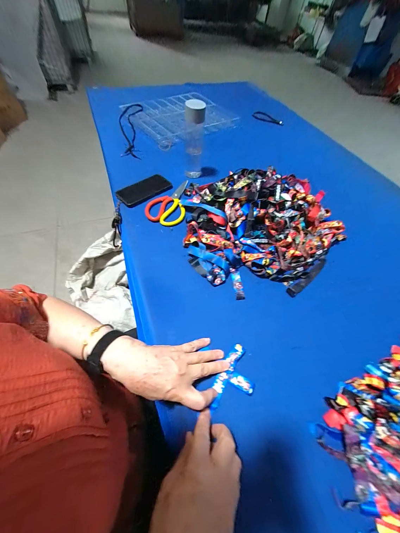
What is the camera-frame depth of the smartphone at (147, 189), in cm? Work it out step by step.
Edges: (120, 201), (166, 179)
Real size across the line of sight ≈ 15.8 cm
Apparent size = √((166 - 120)² + (201 - 179)²) = 51 px
Focal length ≈ 200 px
Distance from the camera = focal length × real size / apparent size = 200 × 15.8 / 51 = 62.0 cm
